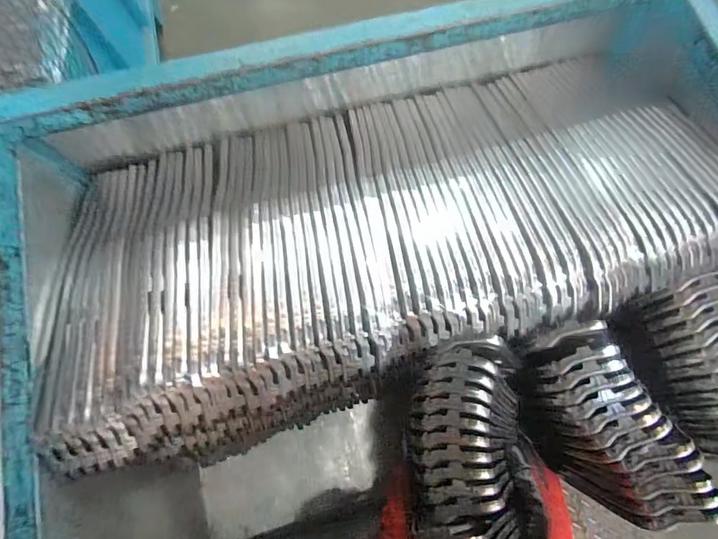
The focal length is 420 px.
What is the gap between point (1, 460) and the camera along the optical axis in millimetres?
453

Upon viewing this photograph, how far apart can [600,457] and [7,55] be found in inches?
61.23

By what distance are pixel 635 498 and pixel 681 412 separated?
12.3 centimetres

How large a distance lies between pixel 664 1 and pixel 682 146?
211mm

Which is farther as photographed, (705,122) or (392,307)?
(705,122)

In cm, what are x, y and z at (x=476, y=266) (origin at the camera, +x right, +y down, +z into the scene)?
(14.5, -0.4, 50.2)

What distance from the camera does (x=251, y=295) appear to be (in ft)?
1.732

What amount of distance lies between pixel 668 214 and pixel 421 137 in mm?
362

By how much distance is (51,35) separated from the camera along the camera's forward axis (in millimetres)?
1154

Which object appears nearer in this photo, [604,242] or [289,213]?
[604,242]

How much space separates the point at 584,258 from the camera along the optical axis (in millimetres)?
488

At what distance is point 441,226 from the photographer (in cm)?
54.3

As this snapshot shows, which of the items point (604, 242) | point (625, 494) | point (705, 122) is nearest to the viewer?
point (625, 494)

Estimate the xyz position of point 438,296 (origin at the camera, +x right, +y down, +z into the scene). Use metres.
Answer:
(0.096, 0.031, 0.494)

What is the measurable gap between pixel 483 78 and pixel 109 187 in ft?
2.038

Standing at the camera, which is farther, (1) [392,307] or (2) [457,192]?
(2) [457,192]

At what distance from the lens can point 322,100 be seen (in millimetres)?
695

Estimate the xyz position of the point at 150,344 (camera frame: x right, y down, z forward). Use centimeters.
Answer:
(-23.0, 8.4, 51.1)

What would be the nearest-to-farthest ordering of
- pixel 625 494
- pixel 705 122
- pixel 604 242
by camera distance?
pixel 625 494 → pixel 604 242 → pixel 705 122

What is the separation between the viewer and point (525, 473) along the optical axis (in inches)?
15.85

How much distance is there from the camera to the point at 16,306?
1.690ft

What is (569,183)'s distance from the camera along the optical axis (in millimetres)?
549

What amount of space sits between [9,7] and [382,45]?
1.121 metres
